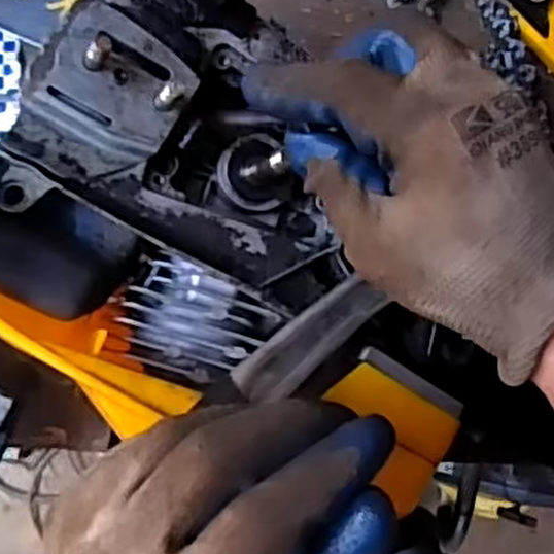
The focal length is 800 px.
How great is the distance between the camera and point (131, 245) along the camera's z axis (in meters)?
0.358

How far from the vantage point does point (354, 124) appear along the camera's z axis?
26.4 centimetres

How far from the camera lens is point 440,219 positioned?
25.8 centimetres

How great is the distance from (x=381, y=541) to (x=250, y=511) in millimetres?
41

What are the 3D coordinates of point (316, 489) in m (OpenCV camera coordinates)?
(0.012, 0.061, 0.239)

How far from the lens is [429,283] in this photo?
27.3 cm

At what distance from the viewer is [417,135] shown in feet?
0.832

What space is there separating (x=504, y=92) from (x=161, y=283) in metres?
0.179

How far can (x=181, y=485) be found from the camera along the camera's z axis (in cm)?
24.3

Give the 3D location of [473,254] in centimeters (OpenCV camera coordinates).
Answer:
(6.5, -0.7, 26.1)

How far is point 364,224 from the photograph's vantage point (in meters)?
0.283

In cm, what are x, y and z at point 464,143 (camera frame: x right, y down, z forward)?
(6.0, -4.3, 25.0)

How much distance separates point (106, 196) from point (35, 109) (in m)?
0.045

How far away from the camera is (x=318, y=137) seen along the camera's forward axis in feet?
1.009

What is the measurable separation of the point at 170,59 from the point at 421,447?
0.205 m

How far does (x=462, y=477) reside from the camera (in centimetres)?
112.6
